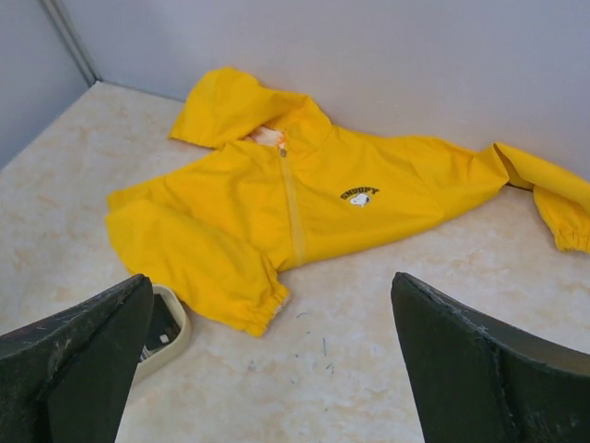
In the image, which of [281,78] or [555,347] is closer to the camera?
[555,347]

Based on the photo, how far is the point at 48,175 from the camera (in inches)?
30.20

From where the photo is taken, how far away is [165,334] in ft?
1.735

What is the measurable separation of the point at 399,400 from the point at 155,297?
358mm

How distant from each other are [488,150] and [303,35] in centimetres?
34.6

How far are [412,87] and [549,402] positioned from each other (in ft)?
2.083

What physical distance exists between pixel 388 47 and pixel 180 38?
0.408m

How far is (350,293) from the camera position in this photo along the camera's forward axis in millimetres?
583

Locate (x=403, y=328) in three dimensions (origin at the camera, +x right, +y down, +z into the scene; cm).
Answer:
(3.6, 3.6, 13.5)

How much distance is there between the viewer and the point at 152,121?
32.98 inches

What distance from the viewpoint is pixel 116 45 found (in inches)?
33.58

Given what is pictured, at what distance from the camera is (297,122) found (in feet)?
2.469

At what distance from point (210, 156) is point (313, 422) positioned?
464mm

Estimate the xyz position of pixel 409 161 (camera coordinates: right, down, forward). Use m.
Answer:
(0.196, -0.103, 0.695)

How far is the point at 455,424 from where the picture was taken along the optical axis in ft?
0.314

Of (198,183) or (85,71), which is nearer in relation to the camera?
(198,183)

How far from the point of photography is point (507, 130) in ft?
2.033

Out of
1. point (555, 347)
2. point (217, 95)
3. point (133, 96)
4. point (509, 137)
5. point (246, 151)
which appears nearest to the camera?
point (555, 347)

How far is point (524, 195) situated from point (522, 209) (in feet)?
0.098

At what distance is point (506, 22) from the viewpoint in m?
0.504

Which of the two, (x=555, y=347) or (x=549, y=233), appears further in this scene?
(x=549, y=233)

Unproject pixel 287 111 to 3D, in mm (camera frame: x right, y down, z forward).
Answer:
(-15, -205, 755)

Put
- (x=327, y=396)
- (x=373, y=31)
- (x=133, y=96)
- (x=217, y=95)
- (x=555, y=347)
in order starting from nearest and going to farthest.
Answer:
(x=555, y=347) → (x=327, y=396) → (x=373, y=31) → (x=217, y=95) → (x=133, y=96)
